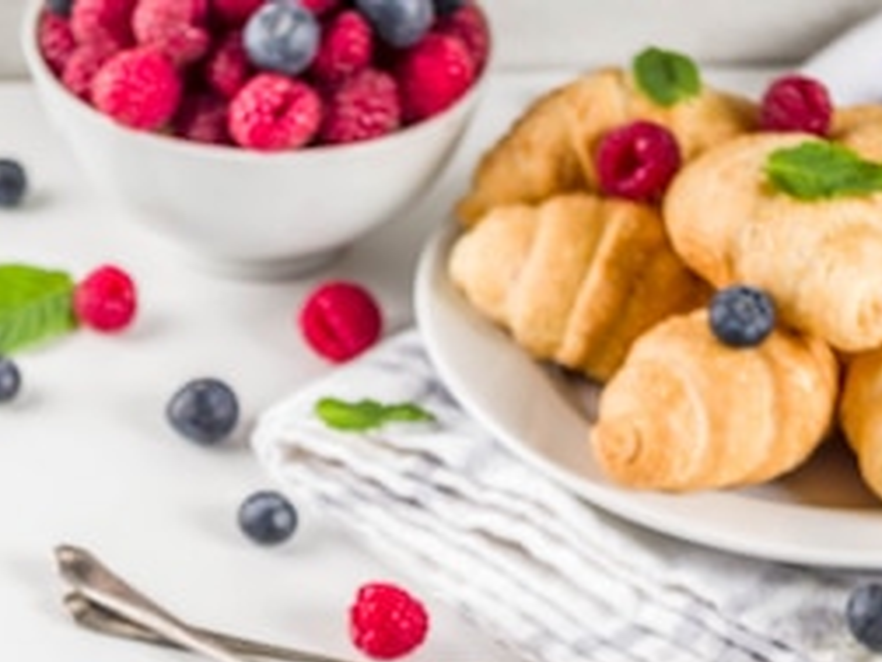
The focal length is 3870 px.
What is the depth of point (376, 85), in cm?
100.7
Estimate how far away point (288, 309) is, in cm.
105.9
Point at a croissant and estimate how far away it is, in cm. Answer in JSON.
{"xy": [582, 127], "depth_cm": 100.5}
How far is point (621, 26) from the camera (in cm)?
116.5
